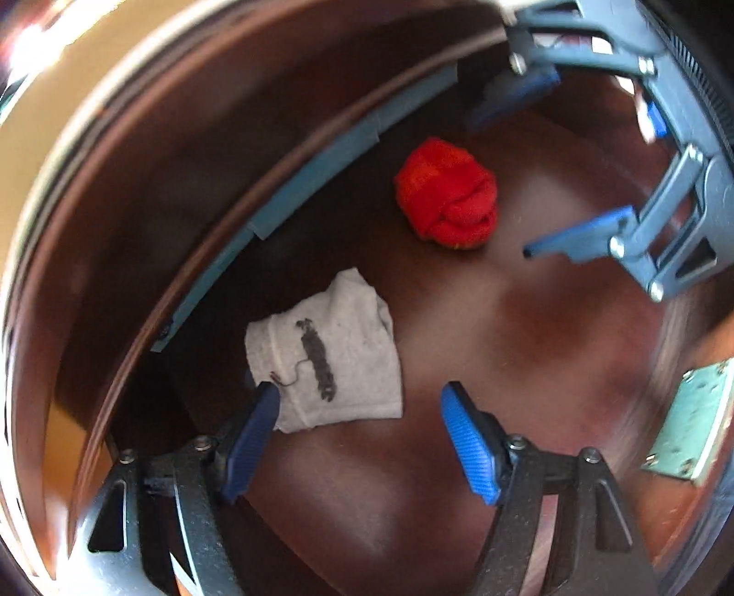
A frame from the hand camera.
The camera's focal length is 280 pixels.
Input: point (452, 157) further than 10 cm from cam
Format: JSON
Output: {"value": true}
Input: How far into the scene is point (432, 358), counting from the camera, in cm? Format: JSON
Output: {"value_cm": 16.3}
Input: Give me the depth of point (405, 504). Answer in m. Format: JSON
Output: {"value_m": 0.144}
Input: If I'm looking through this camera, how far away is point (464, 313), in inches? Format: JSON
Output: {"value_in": 6.5}
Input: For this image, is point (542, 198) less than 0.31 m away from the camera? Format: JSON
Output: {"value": true}
